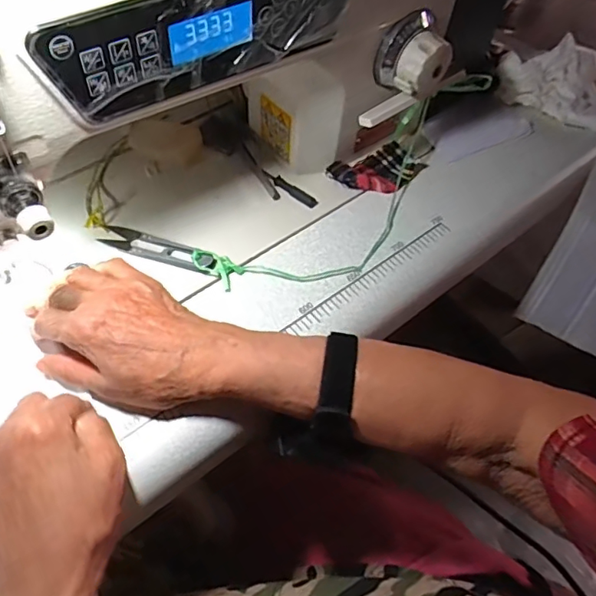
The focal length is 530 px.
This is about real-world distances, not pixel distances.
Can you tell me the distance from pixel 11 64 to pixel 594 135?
18.53 inches

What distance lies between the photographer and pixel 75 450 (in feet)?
0.897

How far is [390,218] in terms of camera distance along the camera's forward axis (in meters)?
0.453

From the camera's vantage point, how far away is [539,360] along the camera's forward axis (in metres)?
0.977

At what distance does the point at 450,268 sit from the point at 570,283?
0.145 m

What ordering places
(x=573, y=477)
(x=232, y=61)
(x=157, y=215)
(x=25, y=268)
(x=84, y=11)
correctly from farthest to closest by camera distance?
(x=157, y=215) → (x=25, y=268) → (x=232, y=61) → (x=573, y=477) → (x=84, y=11)

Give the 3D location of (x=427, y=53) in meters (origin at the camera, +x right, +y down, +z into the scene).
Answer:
(0.097, -0.183, 0.392)

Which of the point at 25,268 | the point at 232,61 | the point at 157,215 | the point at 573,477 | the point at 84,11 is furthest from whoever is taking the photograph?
the point at 157,215

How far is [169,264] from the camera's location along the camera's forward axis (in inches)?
16.33

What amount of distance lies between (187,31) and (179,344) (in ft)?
0.616

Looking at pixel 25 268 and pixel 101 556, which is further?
pixel 25 268

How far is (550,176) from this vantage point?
46.3 centimetres

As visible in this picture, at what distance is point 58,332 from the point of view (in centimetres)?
33.3

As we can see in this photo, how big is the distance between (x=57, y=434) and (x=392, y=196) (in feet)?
1.045

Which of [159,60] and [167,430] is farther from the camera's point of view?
[167,430]

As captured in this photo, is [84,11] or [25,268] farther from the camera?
[25,268]

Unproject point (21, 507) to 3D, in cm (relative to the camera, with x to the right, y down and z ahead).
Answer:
(-13.2, 10.0, 25.5)

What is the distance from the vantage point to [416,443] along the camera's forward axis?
33.7 cm

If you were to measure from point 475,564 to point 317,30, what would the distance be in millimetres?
437

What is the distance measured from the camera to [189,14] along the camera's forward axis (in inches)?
11.05

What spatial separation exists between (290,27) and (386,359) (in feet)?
0.722

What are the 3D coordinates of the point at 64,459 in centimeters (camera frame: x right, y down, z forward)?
(-11.7, 8.1, 26.7)

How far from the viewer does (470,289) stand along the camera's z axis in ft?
3.189
